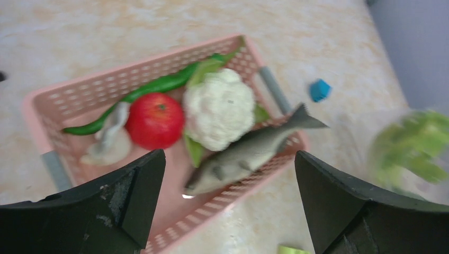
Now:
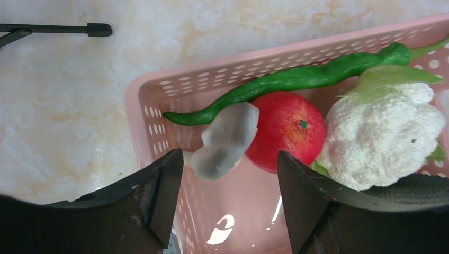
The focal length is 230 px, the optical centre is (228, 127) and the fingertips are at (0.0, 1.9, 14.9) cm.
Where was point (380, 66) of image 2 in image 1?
[203, 64]
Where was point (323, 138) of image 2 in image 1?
[182, 116]
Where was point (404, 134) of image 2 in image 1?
[223, 99]
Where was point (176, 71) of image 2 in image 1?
[59, 85]
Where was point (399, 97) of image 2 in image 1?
[215, 78]
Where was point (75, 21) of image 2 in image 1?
out of view
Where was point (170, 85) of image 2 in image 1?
[60, 99]
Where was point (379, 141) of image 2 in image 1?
[212, 106]
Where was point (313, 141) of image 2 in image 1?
[172, 116]
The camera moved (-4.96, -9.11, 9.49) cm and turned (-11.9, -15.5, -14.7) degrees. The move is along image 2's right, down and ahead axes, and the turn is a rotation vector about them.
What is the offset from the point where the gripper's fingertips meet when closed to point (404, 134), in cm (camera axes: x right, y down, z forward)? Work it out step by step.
In image 1: (223, 99)
Lens distortion: small
Without the rotation = (223, 99) rotated by (11.9, 15.5, 14.7) degrees = (302, 55)
Parallax in x = 302 - 404 = -102 px
Pixels from centre = 302 - 228 = 74 px
Depth = (focal length * move right - pixels from centre * move ahead) / parallax = (230 * (-4.96) - 74 * 9.49) / (-102) = (-1140.8 - 702.26) / (-102) = -1843.06 / (-102) = 18.1 cm
Right of the camera ≈ 14.1 cm
Down from the camera ≈ 0.6 cm
From the fingertips = (right, down, depth) - fingertips = (14.1, 0.6, 18.1) - (0.0, 1.9, 14.9) = (14.1, -1.3, 3.2) cm
Is that point where the fingertips would close? no
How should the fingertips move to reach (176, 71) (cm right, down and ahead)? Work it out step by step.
In image 1: (59, 85)
Lens distortion: small
Without the rotation = (59, 85) rotated by (11.9, 15.5, 14.7) degrees = (152, 11)
Parallax in y = 11 - 71 = -60 px
Pixels from centre = 11 - 127 = -116 px
Depth = (focal length * move down - pixels from centre * move ahead) / parallax = (230 * (-9.11) - (-116) * 9.49) / (-60) = (-2095.3 - (-1100.84)) / (-60) = -994.46 / (-60) = 16.6 cm
Right of the camera = (x - centre x) * depth / focal length = (176 - 228) * 16.6 / 230 = -3.8 cm
Down from the camera = (y - centre y) * depth / focal length = (71 - 127) * 16.6 / 230 = -4.0 cm
From the fingertips = (right, down, depth) - fingertips = (-3.8, -4.0, 16.6) - (0.0, 1.9, 14.9) = (-3.8, -5.9, 1.7) cm
Is that point where the fingertips would close? no
